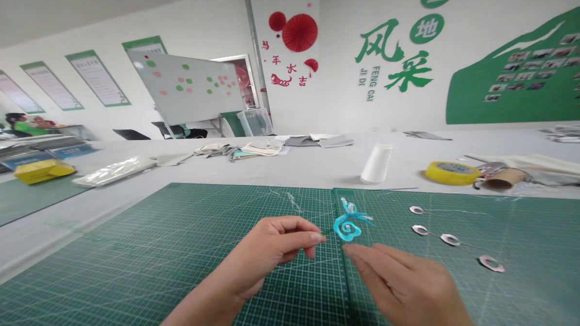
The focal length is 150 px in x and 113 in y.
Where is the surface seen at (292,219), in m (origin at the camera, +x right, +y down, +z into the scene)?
(0.003, 0.095, 0.196)

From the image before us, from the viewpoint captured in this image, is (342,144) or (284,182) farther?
(342,144)

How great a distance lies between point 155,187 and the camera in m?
0.588

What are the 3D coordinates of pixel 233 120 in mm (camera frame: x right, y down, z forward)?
(-934, -919, 2421)

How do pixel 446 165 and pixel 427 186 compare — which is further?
pixel 446 165

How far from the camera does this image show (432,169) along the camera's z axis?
525 millimetres

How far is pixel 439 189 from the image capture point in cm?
45.4

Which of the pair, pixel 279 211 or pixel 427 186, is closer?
pixel 279 211

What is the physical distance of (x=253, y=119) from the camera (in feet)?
8.033

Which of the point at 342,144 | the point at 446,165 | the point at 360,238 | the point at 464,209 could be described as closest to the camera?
the point at 360,238

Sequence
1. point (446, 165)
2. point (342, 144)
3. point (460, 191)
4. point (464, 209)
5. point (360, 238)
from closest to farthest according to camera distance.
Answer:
point (360, 238), point (464, 209), point (460, 191), point (446, 165), point (342, 144)

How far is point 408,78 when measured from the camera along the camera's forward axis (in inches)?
93.53

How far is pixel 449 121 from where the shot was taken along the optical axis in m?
3.019

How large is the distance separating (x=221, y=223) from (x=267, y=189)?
17.8 centimetres

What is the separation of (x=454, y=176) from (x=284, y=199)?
54.0 cm

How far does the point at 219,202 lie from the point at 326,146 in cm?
64.7

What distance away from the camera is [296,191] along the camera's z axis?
0.470 m

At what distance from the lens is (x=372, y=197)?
0.434 metres

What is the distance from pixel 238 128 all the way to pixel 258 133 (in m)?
0.350

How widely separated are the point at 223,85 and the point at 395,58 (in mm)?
2661

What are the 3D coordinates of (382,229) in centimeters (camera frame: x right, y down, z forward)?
(19.9, 18.9, 33.0)

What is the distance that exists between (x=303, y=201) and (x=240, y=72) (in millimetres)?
3212

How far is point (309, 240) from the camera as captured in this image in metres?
0.174
